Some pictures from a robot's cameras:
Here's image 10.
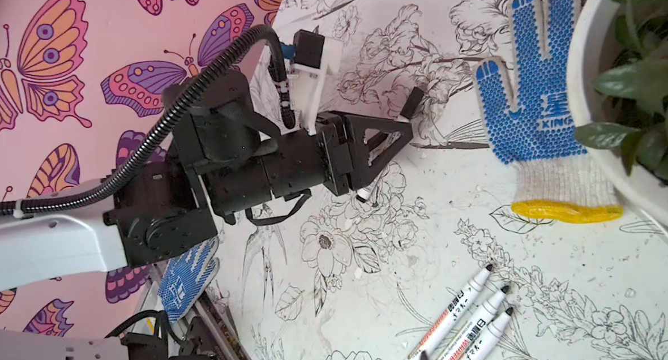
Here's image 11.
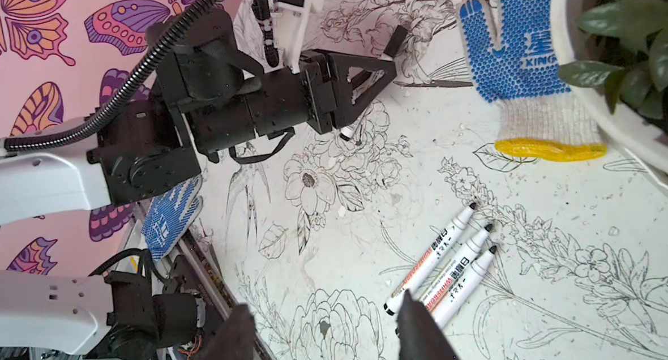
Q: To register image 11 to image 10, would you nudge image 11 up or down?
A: down
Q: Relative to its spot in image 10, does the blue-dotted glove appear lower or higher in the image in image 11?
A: higher
